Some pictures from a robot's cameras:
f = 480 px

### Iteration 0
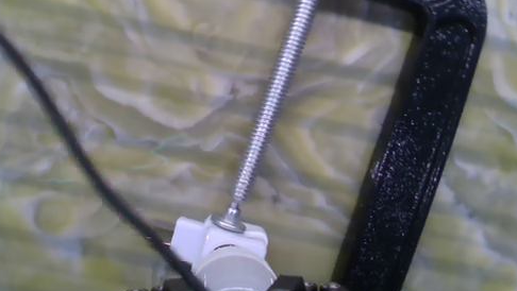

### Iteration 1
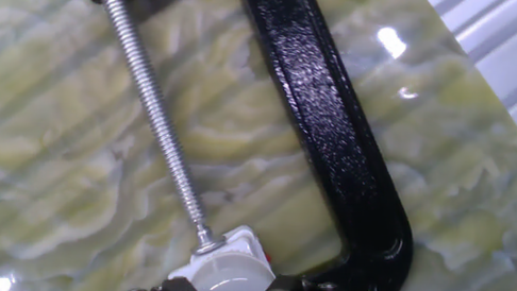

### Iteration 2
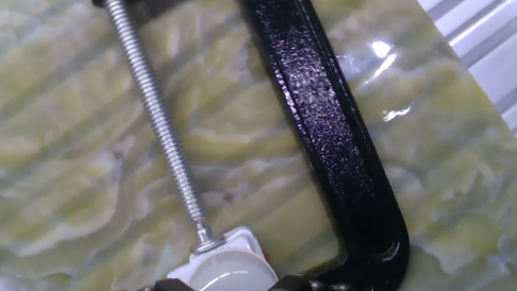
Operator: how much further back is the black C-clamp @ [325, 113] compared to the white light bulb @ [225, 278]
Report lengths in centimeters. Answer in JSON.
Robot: {"result_cm": 11.0}
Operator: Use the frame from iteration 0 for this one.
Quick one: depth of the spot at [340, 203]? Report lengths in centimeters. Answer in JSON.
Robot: {"result_cm": 34.2}
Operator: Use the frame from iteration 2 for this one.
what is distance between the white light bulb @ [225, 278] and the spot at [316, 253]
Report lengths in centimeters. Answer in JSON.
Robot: {"result_cm": 13.3}
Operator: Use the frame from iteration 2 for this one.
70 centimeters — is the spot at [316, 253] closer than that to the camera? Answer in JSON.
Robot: {"result": true}
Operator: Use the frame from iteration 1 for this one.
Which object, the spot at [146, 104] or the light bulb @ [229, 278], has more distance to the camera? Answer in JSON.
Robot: {"result": "spot at [146, 104]"}
